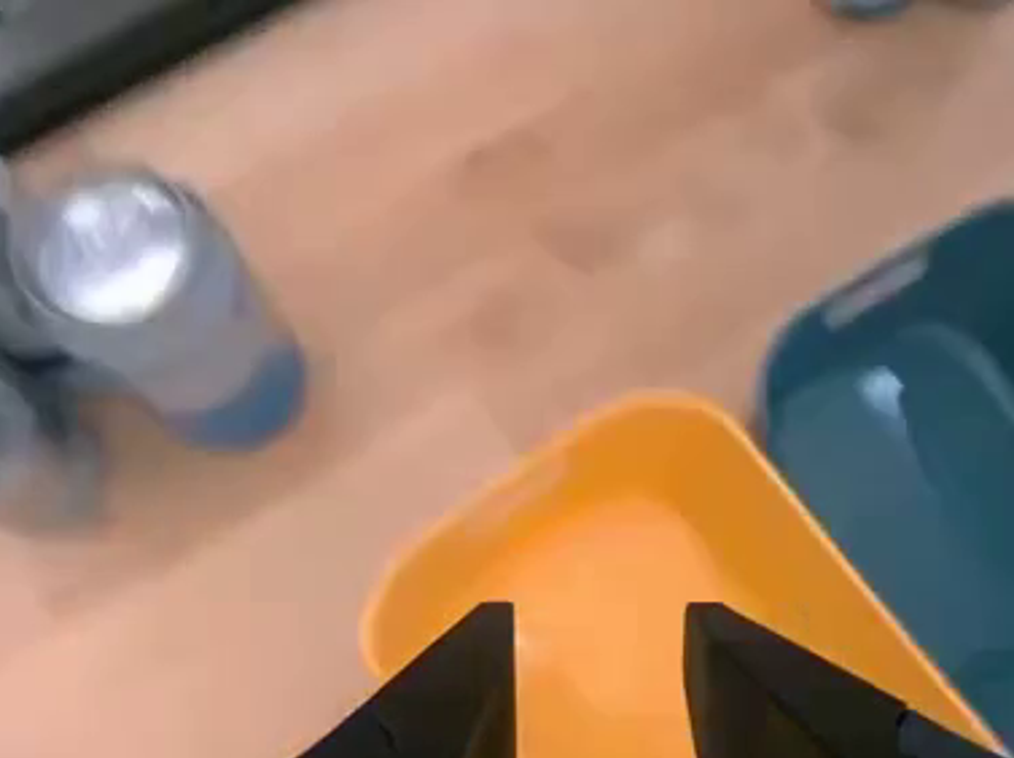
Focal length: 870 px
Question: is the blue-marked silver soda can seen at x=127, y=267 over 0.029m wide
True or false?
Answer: True

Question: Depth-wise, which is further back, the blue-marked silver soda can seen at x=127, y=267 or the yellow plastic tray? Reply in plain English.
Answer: That would be the yellow plastic tray.

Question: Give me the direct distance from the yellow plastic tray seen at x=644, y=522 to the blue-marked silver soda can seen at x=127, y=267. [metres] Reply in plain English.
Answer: About 0.212m, straight-line.

